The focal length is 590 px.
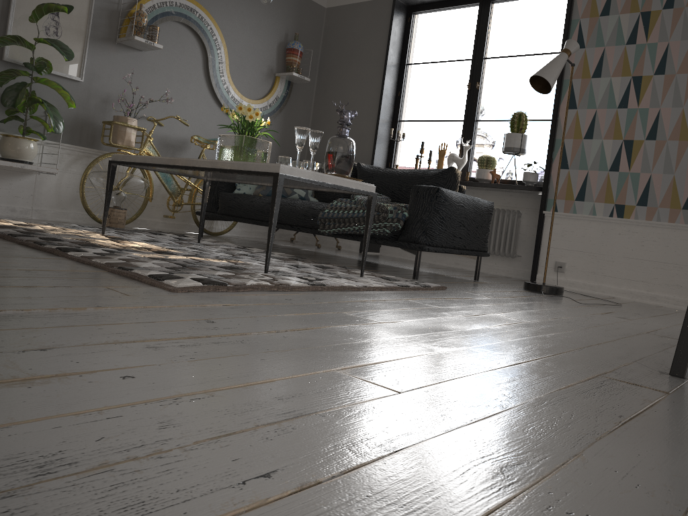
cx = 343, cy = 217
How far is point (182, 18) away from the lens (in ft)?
17.1

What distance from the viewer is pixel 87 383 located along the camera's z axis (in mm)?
896

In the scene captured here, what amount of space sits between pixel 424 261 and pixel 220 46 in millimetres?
2819

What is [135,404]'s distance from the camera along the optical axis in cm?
83

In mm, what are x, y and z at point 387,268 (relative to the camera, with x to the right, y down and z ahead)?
(312, 368, 4282)

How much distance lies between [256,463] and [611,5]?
4941mm

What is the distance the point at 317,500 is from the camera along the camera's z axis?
63cm

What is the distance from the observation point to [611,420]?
1086 millimetres

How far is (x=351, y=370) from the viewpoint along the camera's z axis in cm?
120

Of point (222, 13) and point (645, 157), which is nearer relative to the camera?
point (645, 157)

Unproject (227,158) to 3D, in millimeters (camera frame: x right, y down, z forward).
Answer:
(-640, -321, 3264)

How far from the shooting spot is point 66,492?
0.57m

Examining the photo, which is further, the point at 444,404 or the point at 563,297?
the point at 563,297

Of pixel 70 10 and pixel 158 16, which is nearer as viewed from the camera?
pixel 70 10

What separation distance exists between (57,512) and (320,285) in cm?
192

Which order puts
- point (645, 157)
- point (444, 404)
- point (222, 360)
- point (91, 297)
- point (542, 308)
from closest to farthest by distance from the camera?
point (444, 404)
point (222, 360)
point (91, 297)
point (542, 308)
point (645, 157)

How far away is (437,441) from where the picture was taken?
85 cm

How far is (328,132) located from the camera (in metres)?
6.43

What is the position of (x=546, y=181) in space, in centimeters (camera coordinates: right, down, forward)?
(164, -29, 482)

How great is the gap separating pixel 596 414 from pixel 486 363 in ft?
1.15

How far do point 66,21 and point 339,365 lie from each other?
424 cm

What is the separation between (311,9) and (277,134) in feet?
4.71

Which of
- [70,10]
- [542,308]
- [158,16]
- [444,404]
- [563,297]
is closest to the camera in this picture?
[444,404]
